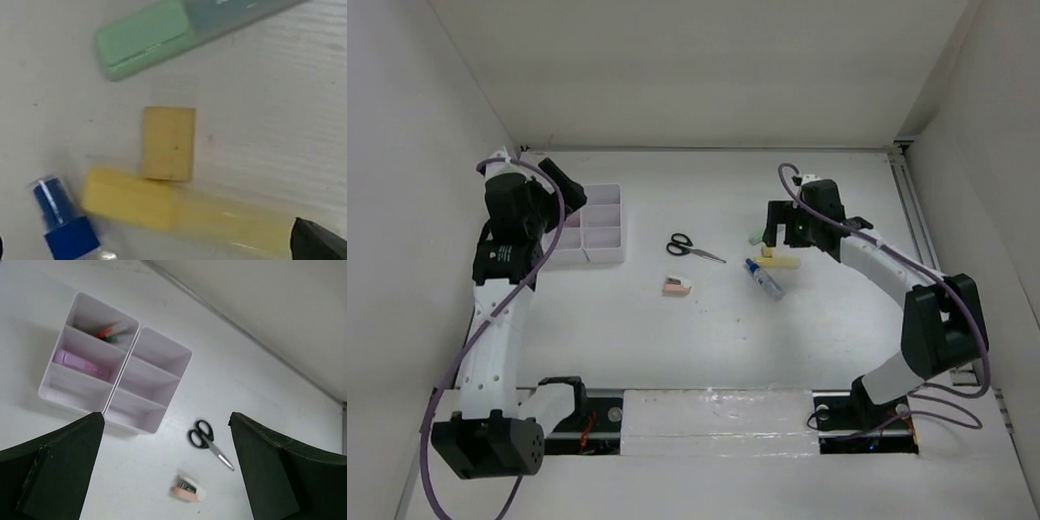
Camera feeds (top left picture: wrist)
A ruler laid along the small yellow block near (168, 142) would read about 33 millimetres.
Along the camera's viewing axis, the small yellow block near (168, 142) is 228 millimetres out.
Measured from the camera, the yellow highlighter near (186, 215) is 228 millimetres away.
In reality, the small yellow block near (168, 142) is 23 millimetres wide.
